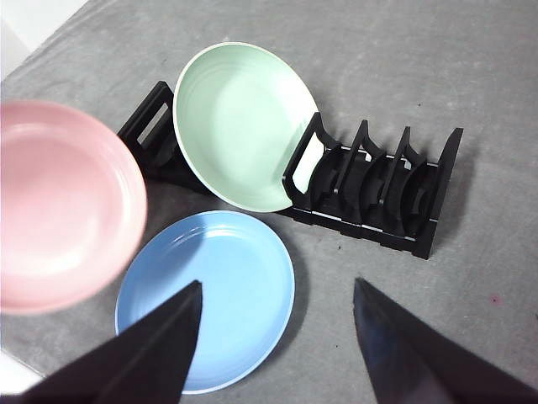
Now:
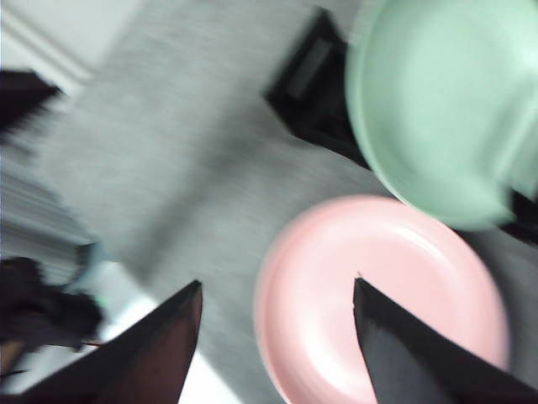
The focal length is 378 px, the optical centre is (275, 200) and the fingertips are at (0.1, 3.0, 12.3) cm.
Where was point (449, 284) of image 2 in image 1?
[263, 261]
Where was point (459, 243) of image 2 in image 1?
[266, 229]
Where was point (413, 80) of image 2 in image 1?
[222, 120]
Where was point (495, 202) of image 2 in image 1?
[284, 198]
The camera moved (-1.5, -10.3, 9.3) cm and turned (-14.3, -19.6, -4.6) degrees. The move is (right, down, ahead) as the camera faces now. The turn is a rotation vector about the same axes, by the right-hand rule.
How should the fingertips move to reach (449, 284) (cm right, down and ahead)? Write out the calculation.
Same point in image 1: (263, 261)
Lens distortion: small
With the camera's turn undone = (263, 261) rotated by (14.3, 19.6, 4.6) degrees = (395, 170)
Shift in y = 170 − 284 = -114 px
Pixels from centre = 170 − 200 = -30 px
Depth = (focal length × move down − pixels from centre × move ahead) / shift = (378 × (-10.3) − (-30) × 9.3) / (-114) = (-3893.4 − (-279)) / (-114) = -3614.4 / (-114) = 31.7 cm
Right of the camera ≈ 14.4 cm
Down from the camera ≈ 6.9 cm
From the fingertips = (right, down, depth) − fingertips = (14.4, 6.9, 31.7) − (0.1, 3.0, 12.3) = (14.3, 3.9, 19.4) cm
Would the fingertips close on that exact spot? no
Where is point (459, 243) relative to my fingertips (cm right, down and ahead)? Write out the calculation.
Same point in image 1: (266, 229)
Lens distortion: small
With the camera's turn undone = (266, 229) rotated by (14.3, 19.6, 4.6) degrees = (402, 137)
Shift in y = 137 − 243 = -106 px
Pixels from centre = 137 − 200 = -63 px
Depth = (focal length × move down − pixels from centre × move ahead) / shift = (378 × (-10.3) − (-63) × 9.3) / (-106) = (-3893.4 − (-585.9)) / (-106) = -3307.5 / (-106) = 31.2 cm
Right of the camera = (x − centre x) × depth / focal length = (459 − 275) × 31.2 / 378 = 15.2 cm
Down from the camera = (y − centre y) × depth / focal length = (243 − 200) × 31.2 / 378 = 3.5 cm
From the fingertips = (right, down, depth) − fingertips = (15.2, 3.5, 31.2) − (0.1, 3.0, 12.3) = (15.1, 0.5, 18.9) cm
Would the fingertips close on that exact spot? no
